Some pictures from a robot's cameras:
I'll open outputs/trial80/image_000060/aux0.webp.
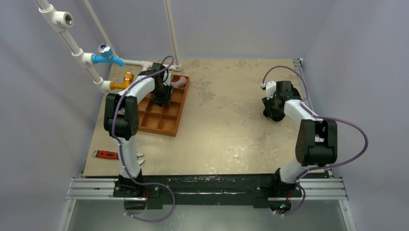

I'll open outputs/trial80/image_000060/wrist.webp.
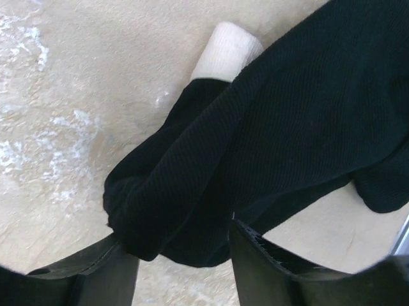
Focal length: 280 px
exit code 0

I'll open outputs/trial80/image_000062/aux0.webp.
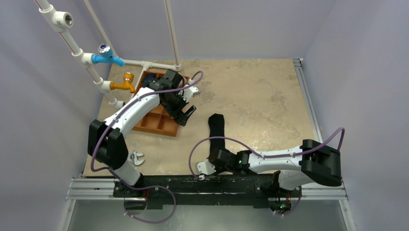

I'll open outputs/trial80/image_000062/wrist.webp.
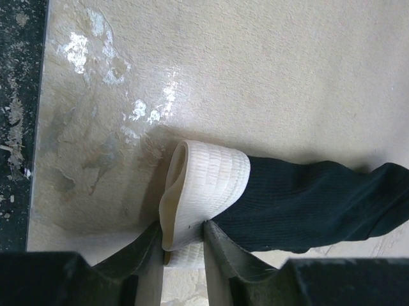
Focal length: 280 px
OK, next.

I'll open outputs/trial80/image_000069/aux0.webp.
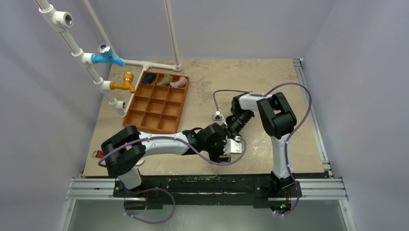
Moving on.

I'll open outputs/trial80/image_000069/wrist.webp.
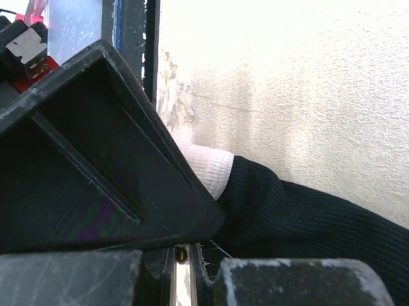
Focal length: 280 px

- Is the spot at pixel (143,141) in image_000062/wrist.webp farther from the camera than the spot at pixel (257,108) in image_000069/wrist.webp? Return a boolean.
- false
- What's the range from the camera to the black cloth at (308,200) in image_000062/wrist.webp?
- 19 cm
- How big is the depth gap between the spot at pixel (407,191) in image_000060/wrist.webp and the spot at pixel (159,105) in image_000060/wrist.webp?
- 3 cm
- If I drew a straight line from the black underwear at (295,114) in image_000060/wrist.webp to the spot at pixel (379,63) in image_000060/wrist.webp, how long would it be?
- 7 cm
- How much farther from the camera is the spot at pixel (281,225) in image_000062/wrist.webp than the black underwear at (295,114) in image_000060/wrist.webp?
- 4 cm
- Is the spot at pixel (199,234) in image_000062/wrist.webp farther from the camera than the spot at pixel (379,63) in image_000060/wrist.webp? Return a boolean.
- false
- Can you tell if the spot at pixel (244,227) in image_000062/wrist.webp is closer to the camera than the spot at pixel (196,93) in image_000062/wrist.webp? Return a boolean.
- false
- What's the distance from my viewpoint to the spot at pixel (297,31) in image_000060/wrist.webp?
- 13 cm
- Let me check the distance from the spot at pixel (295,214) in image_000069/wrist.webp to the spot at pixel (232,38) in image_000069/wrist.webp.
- 11 cm
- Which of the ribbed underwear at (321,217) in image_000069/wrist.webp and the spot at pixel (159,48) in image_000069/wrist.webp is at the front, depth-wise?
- the ribbed underwear at (321,217) in image_000069/wrist.webp
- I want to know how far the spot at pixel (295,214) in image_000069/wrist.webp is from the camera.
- 12 cm
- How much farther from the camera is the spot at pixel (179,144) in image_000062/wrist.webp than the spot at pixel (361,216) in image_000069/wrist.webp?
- 3 cm
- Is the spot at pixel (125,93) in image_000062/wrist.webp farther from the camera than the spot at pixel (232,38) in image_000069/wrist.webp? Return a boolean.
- false
